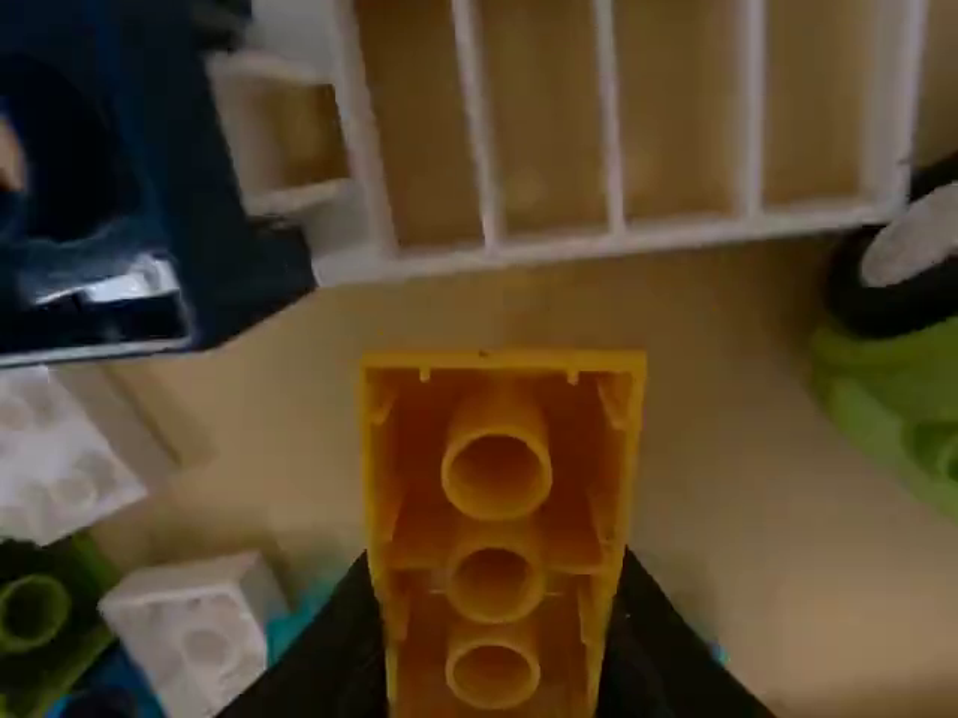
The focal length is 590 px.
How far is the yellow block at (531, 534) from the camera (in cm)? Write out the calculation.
Physical size ~ 3.1 cm
Endpoints: (367, 534), (626, 534)
Size in the image = 626 - 367 = 259 px
Distance from the camera = focal length * physical size / size in the image = 590 * 3.1 / 259 = 7.1 cm
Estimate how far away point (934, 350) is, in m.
0.066
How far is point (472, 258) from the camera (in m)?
0.083
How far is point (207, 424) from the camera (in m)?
0.111
